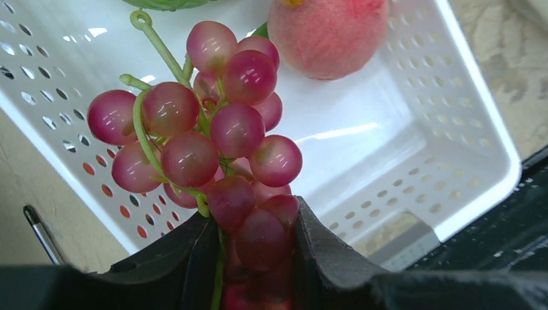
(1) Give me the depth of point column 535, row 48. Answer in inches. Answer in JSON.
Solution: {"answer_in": 11}
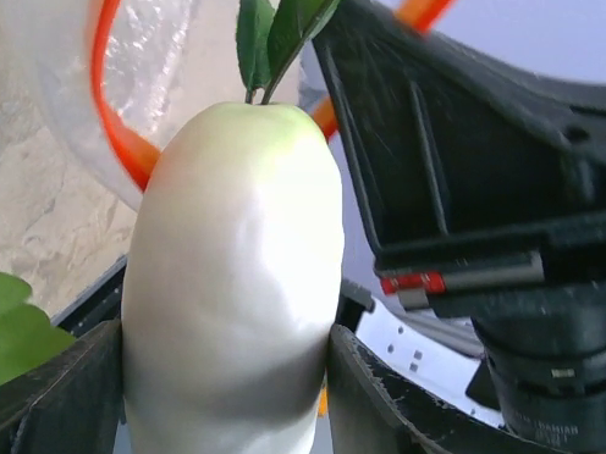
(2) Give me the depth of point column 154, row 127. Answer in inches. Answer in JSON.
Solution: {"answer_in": 14}
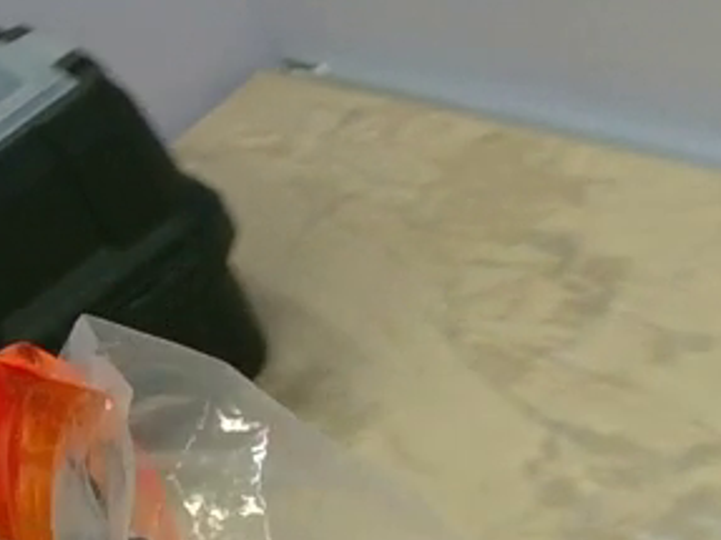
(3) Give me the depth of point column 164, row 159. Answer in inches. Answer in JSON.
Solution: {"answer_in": 22}
